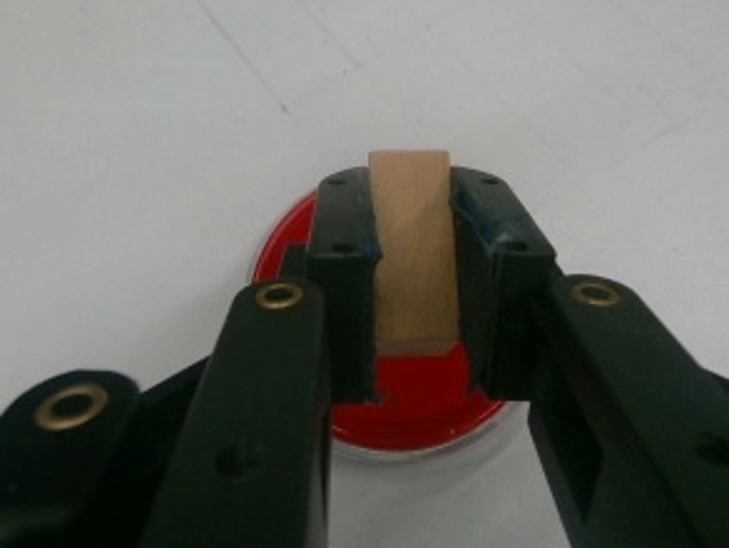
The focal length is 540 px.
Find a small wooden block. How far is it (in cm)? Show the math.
Pixel: (414, 250)
Edges: (410, 149), (418, 356)
Size in pixels = √((418 − 410)² + (356 − 149)²) = 207 px
True size ≈ 4.3 cm
Distance from the camera = focal length × true size / size in pixels = 540 × 4.3 / 207 = 11.2 cm
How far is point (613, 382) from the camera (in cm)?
6.2
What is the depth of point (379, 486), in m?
0.135
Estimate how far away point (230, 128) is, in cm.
18.2
